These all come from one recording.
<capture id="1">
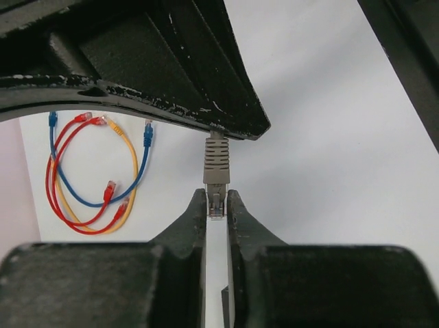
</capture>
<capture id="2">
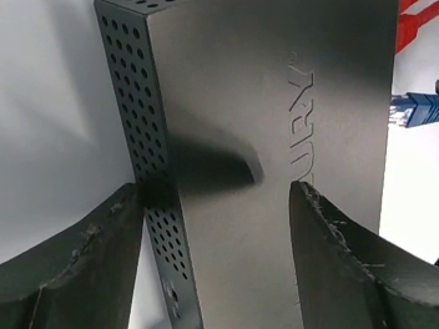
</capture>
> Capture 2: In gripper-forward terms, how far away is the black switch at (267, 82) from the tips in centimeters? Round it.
2
